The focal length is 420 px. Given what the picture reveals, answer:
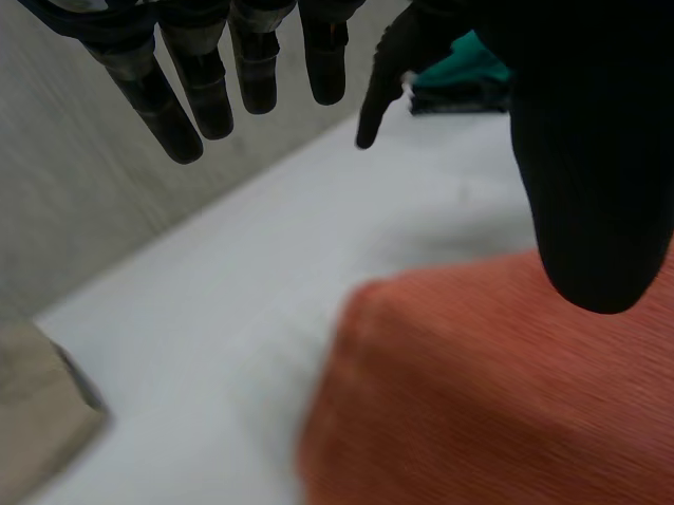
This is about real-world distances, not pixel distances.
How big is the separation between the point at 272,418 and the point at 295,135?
0.690 meters

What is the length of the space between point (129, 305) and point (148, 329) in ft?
0.327

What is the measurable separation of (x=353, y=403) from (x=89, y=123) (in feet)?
2.200

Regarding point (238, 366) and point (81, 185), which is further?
point (81, 185)

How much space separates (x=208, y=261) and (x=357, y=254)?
0.243 meters

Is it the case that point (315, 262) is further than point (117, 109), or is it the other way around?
point (117, 109)

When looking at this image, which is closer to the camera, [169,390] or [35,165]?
[169,390]

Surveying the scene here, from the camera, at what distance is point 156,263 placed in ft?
2.115

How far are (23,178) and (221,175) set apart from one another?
0.313 m

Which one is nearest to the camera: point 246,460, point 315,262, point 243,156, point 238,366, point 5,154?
point 246,460

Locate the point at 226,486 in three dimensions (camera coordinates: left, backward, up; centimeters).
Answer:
(7.0, -25.8, -14.8)

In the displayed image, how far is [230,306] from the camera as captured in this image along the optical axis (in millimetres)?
437

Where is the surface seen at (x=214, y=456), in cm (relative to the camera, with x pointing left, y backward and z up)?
(8.4, -28.2, -14.0)

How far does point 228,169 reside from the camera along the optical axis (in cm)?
81.4

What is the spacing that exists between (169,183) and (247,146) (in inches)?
6.61

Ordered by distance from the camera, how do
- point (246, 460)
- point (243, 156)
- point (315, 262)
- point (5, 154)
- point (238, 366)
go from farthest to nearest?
point (243, 156) → point (5, 154) → point (315, 262) → point (238, 366) → point (246, 460)

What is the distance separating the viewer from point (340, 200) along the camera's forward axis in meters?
0.555

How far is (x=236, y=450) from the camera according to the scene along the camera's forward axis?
0.914 feet

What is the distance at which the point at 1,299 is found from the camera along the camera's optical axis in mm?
653

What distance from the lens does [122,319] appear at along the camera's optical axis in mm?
522

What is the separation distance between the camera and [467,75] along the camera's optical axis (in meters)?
0.611

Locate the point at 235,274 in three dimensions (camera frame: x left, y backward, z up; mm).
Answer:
(123, -499, -26)

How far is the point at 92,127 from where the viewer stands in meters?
0.674
